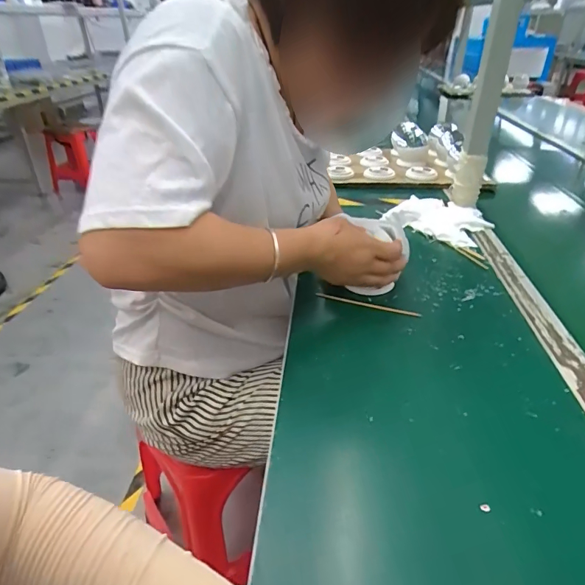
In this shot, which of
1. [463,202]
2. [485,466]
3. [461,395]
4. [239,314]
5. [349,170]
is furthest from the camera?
[349,170]

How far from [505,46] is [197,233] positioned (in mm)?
700

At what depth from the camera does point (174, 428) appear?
622mm

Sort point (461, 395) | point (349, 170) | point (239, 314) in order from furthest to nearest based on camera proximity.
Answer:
point (349, 170)
point (239, 314)
point (461, 395)

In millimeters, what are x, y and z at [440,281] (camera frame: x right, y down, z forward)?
(220, -16, 626)

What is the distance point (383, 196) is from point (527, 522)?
0.77 m

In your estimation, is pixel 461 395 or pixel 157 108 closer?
pixel 157 108

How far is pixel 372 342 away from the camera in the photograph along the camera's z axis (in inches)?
19.57

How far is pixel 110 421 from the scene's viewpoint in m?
1.59

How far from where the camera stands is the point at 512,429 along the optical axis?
395 millimetres

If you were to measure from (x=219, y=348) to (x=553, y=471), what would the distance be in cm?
42.2

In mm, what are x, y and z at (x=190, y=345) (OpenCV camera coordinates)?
(-146, 75, 603)

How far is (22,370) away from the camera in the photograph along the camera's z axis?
1.59m

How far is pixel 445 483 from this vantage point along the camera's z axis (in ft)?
1.15

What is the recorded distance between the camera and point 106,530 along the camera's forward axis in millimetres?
267

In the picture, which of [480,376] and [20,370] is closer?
[480,376]

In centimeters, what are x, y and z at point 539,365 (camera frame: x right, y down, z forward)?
(27.5, 8.2, 46.9)

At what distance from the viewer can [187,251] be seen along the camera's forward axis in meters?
0.39

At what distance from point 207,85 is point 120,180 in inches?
4.37

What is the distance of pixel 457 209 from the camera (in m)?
0.84

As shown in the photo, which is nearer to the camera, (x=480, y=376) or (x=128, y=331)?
(x=480, y=376)

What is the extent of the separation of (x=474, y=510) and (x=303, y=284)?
14.49 inches

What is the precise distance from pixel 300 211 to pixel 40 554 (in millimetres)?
435
